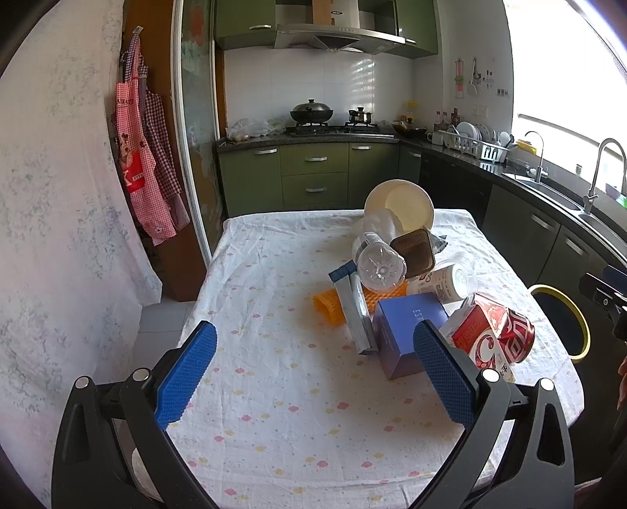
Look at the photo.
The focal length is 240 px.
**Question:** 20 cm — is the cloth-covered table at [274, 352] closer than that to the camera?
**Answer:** Nope

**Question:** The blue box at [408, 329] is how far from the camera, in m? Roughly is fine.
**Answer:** 0.23 m

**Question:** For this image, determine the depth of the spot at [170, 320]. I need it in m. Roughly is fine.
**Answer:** 1.16 m

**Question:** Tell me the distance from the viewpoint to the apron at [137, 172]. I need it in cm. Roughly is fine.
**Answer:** 77 cm

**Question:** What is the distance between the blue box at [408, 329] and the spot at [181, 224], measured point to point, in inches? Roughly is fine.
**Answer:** 43 in

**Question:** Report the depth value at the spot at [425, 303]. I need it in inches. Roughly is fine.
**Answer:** 10 in

